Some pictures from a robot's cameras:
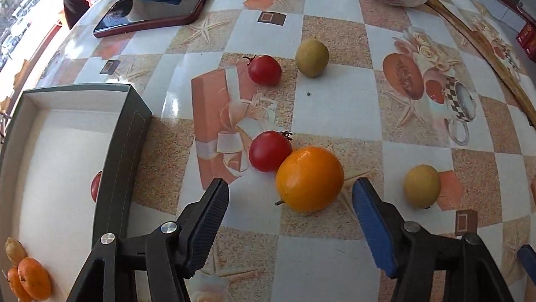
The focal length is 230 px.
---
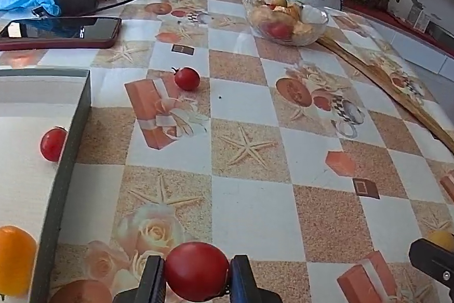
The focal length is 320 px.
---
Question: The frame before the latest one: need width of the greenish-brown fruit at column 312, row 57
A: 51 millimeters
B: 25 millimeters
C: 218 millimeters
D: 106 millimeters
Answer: B

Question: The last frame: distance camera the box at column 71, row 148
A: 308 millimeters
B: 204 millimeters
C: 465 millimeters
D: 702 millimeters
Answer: B

